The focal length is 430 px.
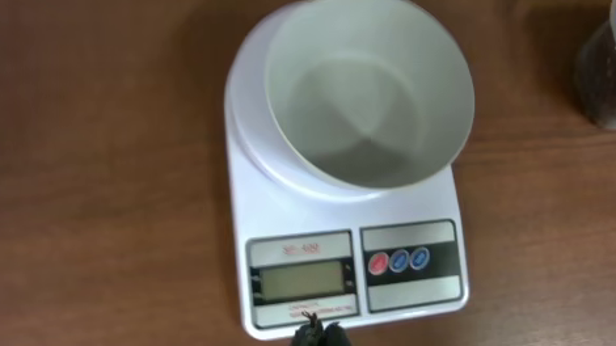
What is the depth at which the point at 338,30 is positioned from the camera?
270mm

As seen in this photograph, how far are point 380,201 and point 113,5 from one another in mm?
240

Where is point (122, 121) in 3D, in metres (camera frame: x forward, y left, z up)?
(0.299, 0.126, 0.035)

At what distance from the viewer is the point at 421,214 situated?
28.6 cm

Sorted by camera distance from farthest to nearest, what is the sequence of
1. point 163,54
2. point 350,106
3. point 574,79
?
1. point 574,79
2. point 163,54
3. point 350,106

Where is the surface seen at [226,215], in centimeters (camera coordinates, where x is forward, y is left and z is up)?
(29.0, 5.5, -2.9)

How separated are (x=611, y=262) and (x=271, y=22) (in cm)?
31.6

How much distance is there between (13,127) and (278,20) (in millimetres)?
187

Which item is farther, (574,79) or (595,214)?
(574,79)

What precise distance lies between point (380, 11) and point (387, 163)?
9.2 centimetres

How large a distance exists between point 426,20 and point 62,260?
0.267m

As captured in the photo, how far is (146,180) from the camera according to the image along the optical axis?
0.951 ft

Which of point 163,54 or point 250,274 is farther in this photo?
point 163,54

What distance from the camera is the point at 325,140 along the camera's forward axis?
0.270 meters

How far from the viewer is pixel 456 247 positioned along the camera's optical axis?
0.286 meters

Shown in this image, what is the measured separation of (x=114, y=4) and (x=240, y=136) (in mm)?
150

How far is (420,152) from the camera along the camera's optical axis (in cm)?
26.8

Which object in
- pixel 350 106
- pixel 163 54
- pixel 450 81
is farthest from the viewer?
pixel 163 54

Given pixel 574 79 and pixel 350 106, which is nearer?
pixel 350 106

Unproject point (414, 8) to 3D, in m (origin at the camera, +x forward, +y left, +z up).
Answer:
(0.252, -0.063, 0.096)

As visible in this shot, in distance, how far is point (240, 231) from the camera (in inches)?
10.50

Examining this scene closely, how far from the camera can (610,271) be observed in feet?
1.045

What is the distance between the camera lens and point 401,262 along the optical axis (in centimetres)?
27.8
